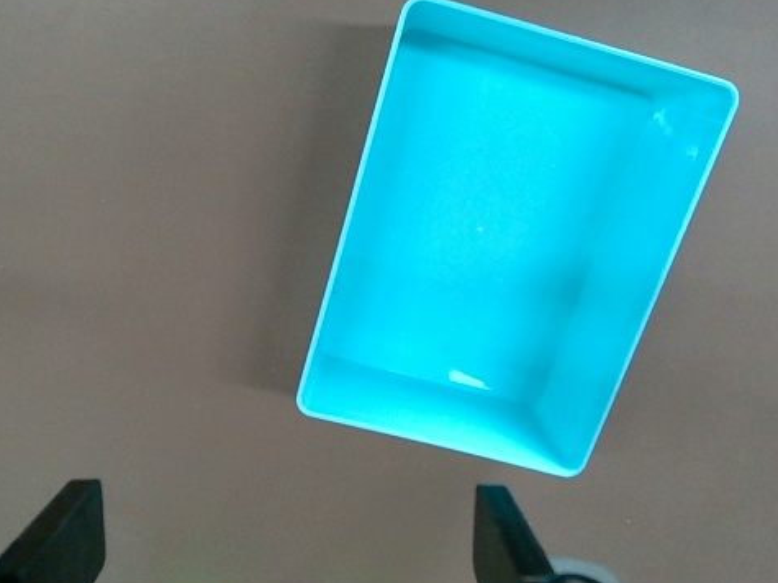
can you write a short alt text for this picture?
an empty bright blue rectangular bin sits at an angle on a plain brownish-grey surface, with two black gripper fingers below it.
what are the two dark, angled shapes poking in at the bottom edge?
they look like the fingers of the gripper the camera is mounted on.
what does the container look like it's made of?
smooth, shiny plastic
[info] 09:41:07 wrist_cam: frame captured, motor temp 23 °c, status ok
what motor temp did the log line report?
the log line reported a motor temp of 23 °c.
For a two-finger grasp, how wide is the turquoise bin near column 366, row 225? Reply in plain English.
It measures about 252 mm.
